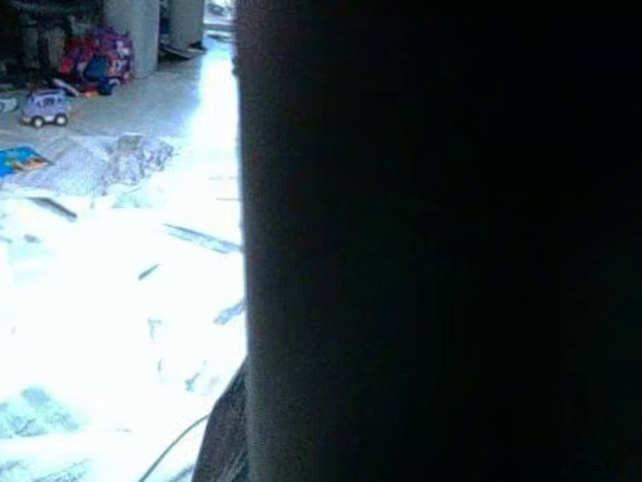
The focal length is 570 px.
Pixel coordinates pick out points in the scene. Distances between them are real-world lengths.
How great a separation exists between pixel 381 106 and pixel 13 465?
1138 mm

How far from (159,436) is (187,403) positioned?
0.10 metres

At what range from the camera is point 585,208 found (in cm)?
5.1

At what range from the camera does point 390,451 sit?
6.0 cm

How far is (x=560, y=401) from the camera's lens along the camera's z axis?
56mm

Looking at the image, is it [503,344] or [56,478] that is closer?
[503,344]

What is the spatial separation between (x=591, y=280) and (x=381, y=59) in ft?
0.09

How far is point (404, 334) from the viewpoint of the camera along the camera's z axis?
5.6 cm

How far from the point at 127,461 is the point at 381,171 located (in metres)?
1.09

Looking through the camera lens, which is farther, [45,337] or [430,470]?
[45,337]

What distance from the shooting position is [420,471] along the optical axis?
0.06 m

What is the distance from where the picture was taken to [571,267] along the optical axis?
5.2cm

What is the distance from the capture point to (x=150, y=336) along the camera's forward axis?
1289 millimetres

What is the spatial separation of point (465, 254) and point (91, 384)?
1.23 m

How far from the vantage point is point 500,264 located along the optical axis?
0.174 feet

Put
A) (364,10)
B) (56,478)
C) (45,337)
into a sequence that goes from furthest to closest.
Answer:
(45,337) > (56,478) > (364,10)

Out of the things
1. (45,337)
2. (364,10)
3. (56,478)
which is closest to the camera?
(364,10)

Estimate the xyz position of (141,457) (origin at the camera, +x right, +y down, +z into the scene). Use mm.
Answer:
(-329, 396, 1008)

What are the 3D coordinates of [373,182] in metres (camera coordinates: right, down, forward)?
(0.005, -0.005, 0.053)

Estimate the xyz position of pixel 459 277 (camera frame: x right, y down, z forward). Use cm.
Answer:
(1.3, 0.3, 5.4)

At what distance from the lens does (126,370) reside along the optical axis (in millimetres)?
1186
